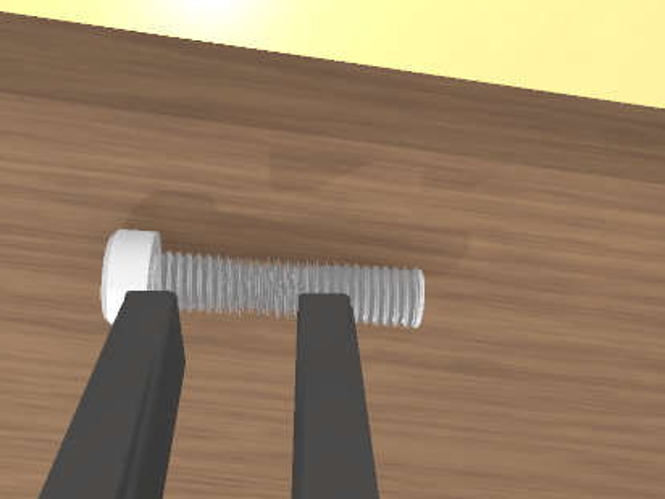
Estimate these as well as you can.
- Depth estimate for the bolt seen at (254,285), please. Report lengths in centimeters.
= 12.9
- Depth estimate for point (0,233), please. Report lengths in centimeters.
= 13.4
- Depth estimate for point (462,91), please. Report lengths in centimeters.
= 14.5
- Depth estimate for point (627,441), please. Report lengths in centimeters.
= 17.2
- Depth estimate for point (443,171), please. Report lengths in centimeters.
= 12.8
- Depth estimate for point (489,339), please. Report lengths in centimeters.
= 15.2
